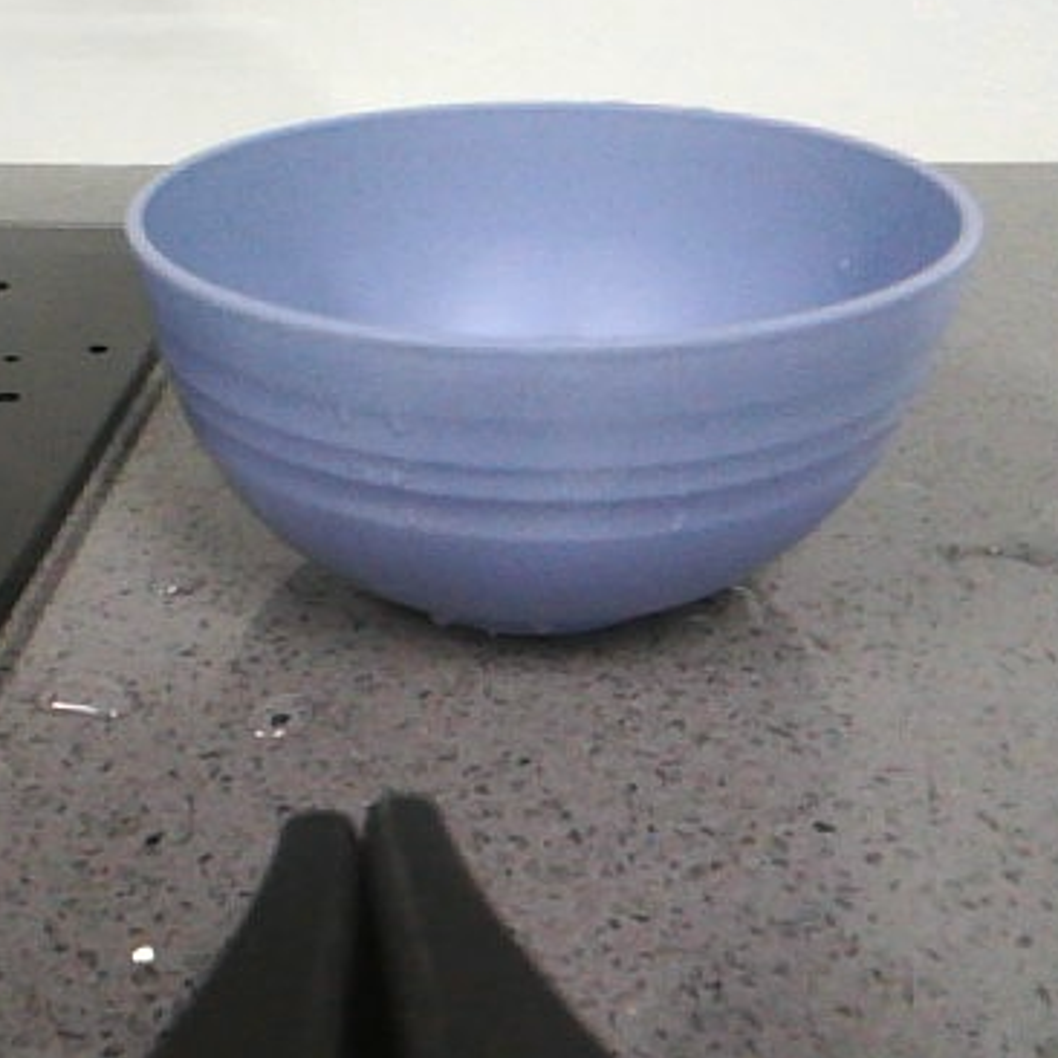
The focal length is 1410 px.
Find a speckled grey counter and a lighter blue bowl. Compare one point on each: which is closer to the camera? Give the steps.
Speckled grey counter: at (880, 819), depth ≈ 21.8 cm
Lighter blue bowl: at (559, 354), depth ≈ 18.8 cm
Depths: 18.8 < 21.8
Closer to the camera: lighter blue bowl
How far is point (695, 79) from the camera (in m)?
0.557
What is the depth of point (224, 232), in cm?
29.1
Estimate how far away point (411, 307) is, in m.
0.325
